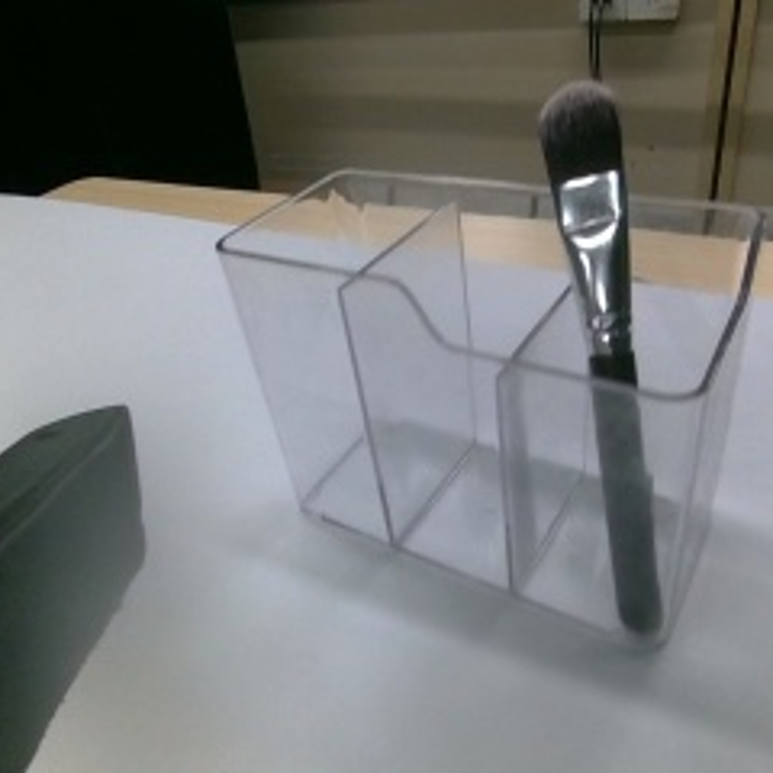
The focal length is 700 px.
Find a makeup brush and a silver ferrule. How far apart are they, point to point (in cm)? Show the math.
Makeup brush: at (578, 124), depth ~ 17.4 cm
Silver ferrule: at (591, 198), depth ~ 17.7 cm
Gap across the image ~ 1.8 cm
Depth gap = 17.7 - 17.4 = 0.3 cm
Total distance = sqrt(gap across the image**2 + depth gap**2) = sqrt(1.8**2 + 0.3**2) = 1.8 cm
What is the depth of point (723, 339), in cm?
14.8
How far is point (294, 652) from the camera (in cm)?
19.9
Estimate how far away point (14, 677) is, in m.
0.065
